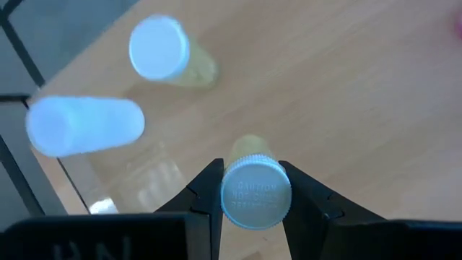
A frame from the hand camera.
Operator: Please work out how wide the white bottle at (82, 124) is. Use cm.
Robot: around 3.1 cm
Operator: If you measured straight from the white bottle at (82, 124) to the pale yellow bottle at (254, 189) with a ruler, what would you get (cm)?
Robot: around 9.4 cm
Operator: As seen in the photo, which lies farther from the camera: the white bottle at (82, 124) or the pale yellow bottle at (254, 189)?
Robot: the white bottle
